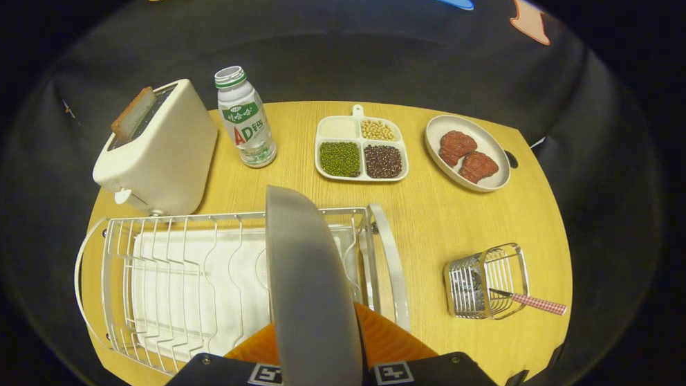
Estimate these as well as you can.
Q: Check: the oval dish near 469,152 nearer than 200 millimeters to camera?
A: no
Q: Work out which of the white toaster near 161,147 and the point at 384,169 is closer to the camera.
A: white toaster near 161,147
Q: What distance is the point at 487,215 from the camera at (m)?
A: 0.352
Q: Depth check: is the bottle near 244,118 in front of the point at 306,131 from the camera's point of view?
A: yes
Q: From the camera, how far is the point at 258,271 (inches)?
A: 10.3
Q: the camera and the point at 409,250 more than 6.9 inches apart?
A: yes
